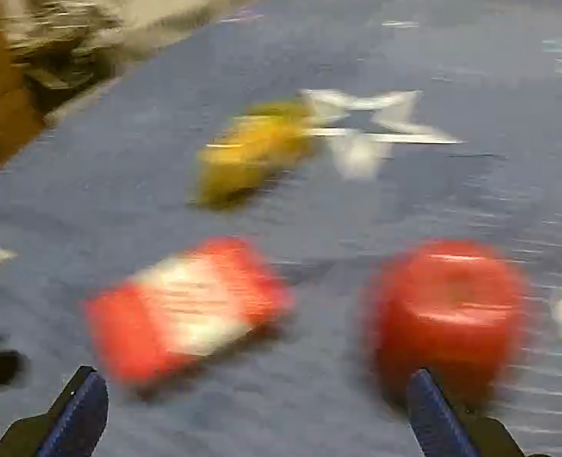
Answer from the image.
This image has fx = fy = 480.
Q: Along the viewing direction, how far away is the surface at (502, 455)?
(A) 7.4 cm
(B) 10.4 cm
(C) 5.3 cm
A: A
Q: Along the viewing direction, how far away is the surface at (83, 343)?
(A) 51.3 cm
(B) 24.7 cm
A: B
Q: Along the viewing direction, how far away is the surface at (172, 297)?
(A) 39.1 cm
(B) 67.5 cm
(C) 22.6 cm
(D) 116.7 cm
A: C
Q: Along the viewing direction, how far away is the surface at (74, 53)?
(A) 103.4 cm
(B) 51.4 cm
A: A
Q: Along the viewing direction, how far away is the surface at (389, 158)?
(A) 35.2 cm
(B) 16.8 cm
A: A
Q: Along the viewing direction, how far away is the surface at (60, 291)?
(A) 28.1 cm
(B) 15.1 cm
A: A
